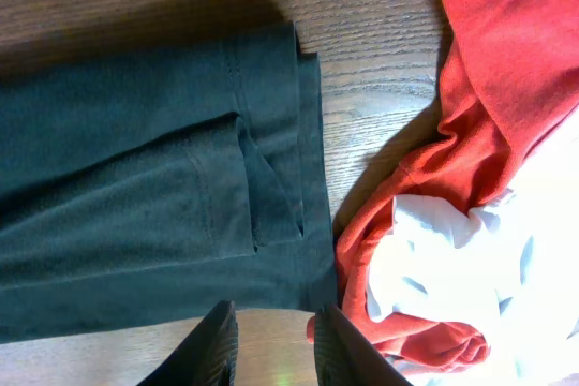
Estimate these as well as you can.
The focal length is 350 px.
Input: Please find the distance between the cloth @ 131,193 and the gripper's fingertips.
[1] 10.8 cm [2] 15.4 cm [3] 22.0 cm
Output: [1]
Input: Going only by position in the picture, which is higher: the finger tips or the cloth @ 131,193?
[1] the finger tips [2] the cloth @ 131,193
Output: [2]
